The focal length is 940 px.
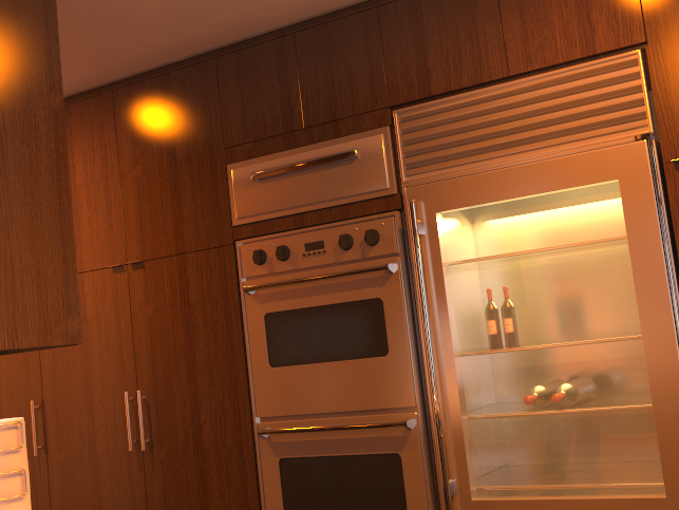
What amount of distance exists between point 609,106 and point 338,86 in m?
1.06

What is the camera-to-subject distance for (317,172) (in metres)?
3.62

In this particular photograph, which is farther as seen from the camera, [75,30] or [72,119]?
[72,119]

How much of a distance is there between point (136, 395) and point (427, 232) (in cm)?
156

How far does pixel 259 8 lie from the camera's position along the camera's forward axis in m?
3.55

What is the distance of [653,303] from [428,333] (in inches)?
30.4

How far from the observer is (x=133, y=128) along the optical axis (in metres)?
4.14

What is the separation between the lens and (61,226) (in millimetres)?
2497

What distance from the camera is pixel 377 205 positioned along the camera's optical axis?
138 inches

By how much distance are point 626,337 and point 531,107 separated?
0.84 m

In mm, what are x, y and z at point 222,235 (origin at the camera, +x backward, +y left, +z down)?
(-3873, 484, -79)

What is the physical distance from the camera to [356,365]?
3.52 meters

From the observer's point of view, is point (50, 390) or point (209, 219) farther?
point (50, 390)

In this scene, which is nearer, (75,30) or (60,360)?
(75,30)

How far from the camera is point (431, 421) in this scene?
11.0ft

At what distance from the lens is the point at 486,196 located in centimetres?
325

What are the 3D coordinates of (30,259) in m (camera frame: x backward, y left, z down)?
(-2.39, 0.79, 0.01)

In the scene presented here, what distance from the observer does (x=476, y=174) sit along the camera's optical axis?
3267 mm

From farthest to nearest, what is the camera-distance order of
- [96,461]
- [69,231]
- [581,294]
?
[96,461], [581,294], [69,231]

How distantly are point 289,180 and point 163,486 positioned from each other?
4.68 feet

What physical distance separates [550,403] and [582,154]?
2.75 ft

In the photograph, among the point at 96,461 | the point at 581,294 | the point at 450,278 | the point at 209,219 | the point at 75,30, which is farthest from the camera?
the point at 96,461

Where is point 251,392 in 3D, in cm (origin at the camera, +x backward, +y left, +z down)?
(-377, 35, 55)
